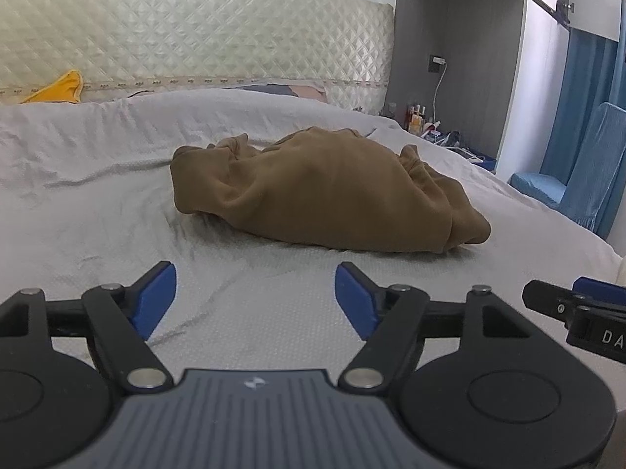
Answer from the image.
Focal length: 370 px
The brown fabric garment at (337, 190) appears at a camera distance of 54 cm.
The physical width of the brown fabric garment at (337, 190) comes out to 19 cm.
